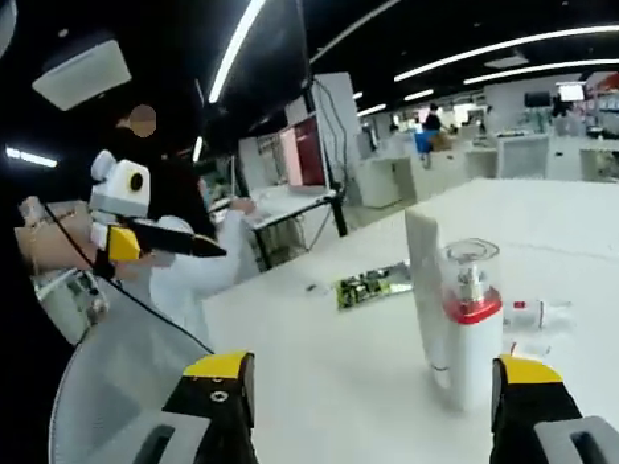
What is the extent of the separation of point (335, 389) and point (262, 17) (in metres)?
1.01

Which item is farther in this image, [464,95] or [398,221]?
[464,95]

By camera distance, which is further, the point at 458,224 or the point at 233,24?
the point at 233,24

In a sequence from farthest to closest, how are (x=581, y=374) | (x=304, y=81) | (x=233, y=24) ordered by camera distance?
(x=233, y=24) > (x=304, y=81) > (x=581, y=374)

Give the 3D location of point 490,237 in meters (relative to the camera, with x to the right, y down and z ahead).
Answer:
(0.396, 0.013, 0.527)

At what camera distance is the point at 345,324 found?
16.30 inches

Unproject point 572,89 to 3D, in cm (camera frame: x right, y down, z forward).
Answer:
(431.5, -255.9, 270.5)

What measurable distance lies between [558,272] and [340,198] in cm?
64.8

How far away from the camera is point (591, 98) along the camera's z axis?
2.47 metres

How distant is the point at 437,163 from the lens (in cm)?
274.0

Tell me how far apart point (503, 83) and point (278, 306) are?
606.7cm

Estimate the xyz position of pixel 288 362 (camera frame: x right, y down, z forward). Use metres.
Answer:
(-0.035, 0.183, 0.365)

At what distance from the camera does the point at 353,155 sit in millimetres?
4520

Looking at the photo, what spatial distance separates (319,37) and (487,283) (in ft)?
14.41

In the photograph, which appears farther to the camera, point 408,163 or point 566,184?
point 408,163

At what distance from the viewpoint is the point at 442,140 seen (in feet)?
9.22

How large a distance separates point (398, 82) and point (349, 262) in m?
5.67

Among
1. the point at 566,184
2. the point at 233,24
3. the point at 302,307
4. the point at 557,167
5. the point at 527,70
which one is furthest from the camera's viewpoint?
the point at 527,70

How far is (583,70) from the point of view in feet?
8.87

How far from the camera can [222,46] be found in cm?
281.2

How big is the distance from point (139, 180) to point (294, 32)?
21.72 inches

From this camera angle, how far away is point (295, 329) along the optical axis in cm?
44.2

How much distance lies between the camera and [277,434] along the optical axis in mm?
248
